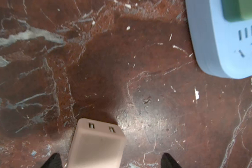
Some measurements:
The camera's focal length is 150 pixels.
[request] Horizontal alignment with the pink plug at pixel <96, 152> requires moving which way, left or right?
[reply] With the gripper as reference, the pink plug at pixel <96, 152> sits to the left.
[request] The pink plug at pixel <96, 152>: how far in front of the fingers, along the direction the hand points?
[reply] Moving straight along its axis, the tool tip reaches the level of the pink plug at pixel <96, 152> after 0.6 inches.
